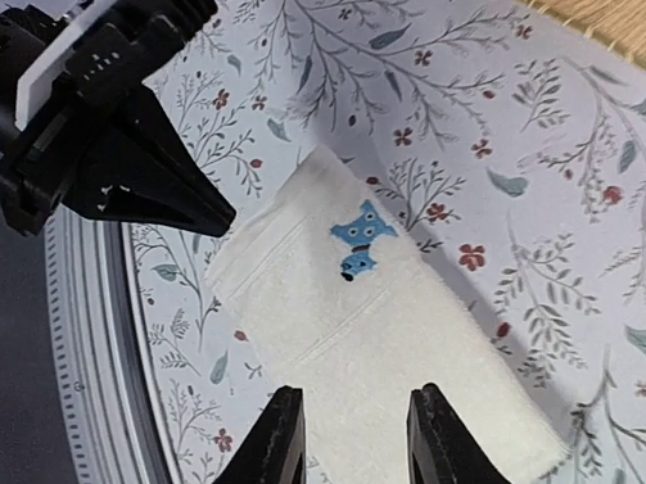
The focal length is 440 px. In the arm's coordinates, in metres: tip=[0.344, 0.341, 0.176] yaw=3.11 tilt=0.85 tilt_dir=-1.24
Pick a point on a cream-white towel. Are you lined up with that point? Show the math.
Cream-white towel: at (352, 322)
Going straight down, the gripper lands at: (461, 354)
Offset right in the image ≈ -0.068 m
Offset up in the image ≈ 0.023 m
Image right, in the arm's axes = (cos(yaw), sin(yaw)) = (cos(3.11), sin(3.11)) = (-1.000, 0.032)
Image up, in the arm's axes = (-sin(yaw), cos(yaw)) = (-0.032, -1.000)
Move = offset right · image right + offset up · image up = -0.068 · (-1.000, 0.032) + 0.023 · (-0.032, -1.000) = (0.067, -0.025) m
New position = tip + move = (0.344, 0.341) + (0.067, -0.025) = (0.411, 0.316) m
Distance to move = √(0.067² + (-0.025)²) = 0.072 m
Lined up (within 0.02 m)? 0.072 ≥ 0.02, so no
